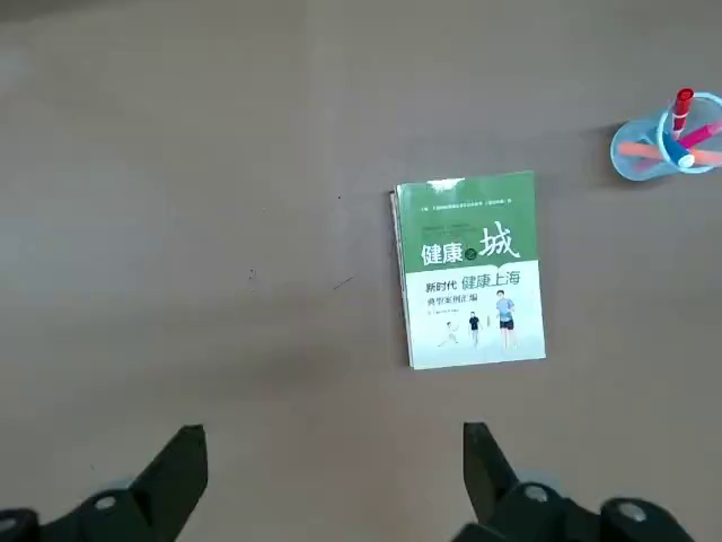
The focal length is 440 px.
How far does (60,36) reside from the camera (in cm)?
57.2

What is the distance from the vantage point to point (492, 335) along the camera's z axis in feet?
1.853

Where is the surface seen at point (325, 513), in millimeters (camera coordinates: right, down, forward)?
(-53, 344, 622)

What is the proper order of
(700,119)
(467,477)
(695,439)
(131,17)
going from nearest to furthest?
(467,477)
(700,119)
(131,17)
(695,439)

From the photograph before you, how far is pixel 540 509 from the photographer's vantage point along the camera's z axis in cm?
9.0

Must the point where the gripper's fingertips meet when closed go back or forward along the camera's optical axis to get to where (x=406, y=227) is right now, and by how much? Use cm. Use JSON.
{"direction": "forward", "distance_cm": 39.5}

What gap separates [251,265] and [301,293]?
78mm

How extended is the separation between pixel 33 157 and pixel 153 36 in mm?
230

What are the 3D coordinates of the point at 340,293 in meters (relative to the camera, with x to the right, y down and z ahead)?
(-0.031, 0.027, 0.600)

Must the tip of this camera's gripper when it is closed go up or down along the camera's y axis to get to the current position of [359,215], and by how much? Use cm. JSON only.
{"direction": "up", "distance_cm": 13.3}

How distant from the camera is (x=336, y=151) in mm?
586

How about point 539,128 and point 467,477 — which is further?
point 539,128

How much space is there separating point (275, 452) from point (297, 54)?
54.6 centimetres

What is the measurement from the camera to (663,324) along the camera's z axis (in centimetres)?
60.7

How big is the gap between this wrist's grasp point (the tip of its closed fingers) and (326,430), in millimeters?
490

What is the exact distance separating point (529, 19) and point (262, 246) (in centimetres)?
46.8

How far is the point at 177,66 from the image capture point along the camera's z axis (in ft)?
1.890

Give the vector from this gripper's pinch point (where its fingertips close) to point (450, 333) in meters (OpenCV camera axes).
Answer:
(0.122, 0.024, 0.408)

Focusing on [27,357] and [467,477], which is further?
[27,357]

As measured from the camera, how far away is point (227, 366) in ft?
1.992

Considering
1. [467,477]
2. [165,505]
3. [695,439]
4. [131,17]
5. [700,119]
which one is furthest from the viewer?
[695,439]

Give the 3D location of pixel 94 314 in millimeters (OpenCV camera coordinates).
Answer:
(-371, 57, 600)

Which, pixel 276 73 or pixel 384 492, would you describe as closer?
pixel 276 73

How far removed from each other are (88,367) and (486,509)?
0.649 m

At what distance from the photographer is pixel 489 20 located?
57.6cm

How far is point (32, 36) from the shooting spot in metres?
0.571

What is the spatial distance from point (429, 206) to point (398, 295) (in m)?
0.130
